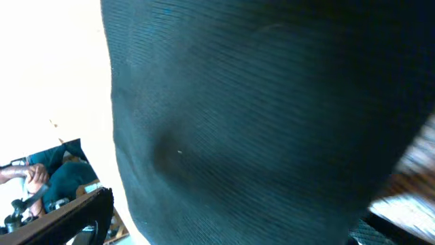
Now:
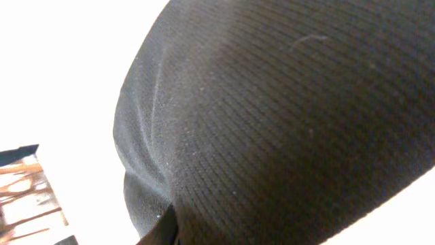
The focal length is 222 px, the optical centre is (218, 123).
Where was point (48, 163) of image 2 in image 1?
[90, 156]
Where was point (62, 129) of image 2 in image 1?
[86, 118]
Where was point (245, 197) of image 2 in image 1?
moved
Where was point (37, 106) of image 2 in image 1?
[59, 100]
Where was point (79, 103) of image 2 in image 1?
[86, 84]
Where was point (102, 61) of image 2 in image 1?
[84, 27]
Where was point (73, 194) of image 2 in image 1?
[110, 181]
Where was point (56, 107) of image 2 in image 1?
[77, 98]
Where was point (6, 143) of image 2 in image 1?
[50, 142]
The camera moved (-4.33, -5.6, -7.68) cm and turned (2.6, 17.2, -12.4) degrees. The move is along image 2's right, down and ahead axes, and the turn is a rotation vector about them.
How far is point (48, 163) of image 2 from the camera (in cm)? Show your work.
Same point in image 1: (90, 156)
Lens distortion: small
Without the rotation = (90, 156) rotated by (-2.6, -17.2, 12.4) degrees = (-30, 132)
Parallax in x = -30 - 48 = -78 px
Pixels from centre = -30 - 218 = -248 px
Depth = (focal length × move right - pixels from centre × move ahead) / parallax = (222 × (-4.33) - (-248) × (-7.68)) / (-78) = (-961.26 - 1904.64) / (-78) = -2865.9 / (-78) = 36.7 cm
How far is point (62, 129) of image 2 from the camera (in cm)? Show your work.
Same point in image 1: (86, 118)
Lens distortion: small
Without the rotation = (86, 118) rotated by (-2.6, -17.2, 12.4) degrees = (-22, 84)
Parallax in x = -22 - 62 = -84 px
Pixels from centre = -22 - 218 = -240 px
Depth = (focal length × move right - pixels from centre × move ahead) / parallax = (222 × (-4.33) - (-240) × (-7.68)) / (-84) = (-961.26 - 1843.2) / (-84) = -2804.46 / (-84) = 33.4 cm
